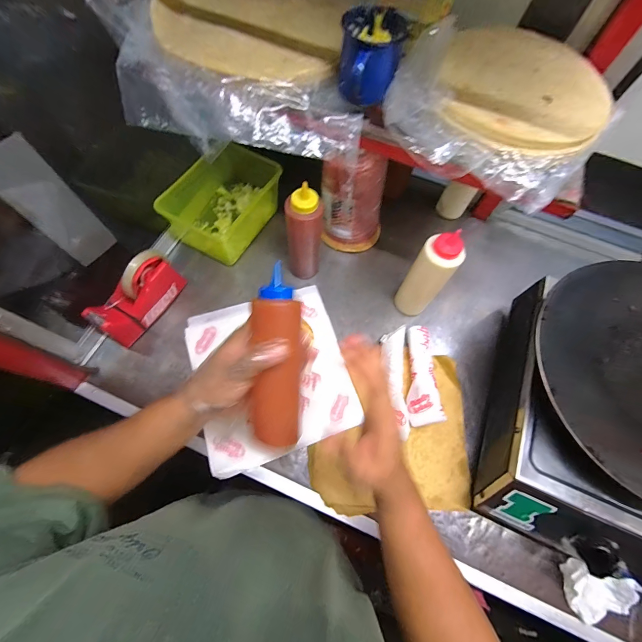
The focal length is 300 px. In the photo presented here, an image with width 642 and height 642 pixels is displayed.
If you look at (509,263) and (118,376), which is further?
(509,263)

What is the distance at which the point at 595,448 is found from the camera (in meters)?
0.373

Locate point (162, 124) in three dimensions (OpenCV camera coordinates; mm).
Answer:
(-203, -251, 390)

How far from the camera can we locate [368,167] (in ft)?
1.596

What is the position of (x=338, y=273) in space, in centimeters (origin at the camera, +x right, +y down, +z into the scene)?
(3.8, -9.9, 63.8)

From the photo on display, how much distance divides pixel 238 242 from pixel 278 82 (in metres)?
0.285

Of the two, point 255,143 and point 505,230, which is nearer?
point 255,143

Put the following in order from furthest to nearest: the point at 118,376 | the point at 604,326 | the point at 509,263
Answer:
the point at 509,263, the point at 118,376, the point at 604,326

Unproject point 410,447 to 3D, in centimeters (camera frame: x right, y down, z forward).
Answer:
(14.7, 20.8, 49.9)

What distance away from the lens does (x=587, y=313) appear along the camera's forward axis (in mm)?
438

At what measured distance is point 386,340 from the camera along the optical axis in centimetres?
54.6

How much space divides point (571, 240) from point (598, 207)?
0.306ft

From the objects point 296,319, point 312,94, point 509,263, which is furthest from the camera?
point 509,263

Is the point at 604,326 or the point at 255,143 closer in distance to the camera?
the point at 255,143

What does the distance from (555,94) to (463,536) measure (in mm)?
615

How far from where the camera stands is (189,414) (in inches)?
12.90

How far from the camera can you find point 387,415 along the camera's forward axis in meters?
0.306

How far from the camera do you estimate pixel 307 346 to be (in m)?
0.369

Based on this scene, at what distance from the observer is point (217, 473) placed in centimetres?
46.7

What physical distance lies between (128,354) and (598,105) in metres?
0.761

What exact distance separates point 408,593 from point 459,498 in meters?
0.210

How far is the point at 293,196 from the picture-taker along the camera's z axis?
0.458 metres

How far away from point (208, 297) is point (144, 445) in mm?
321
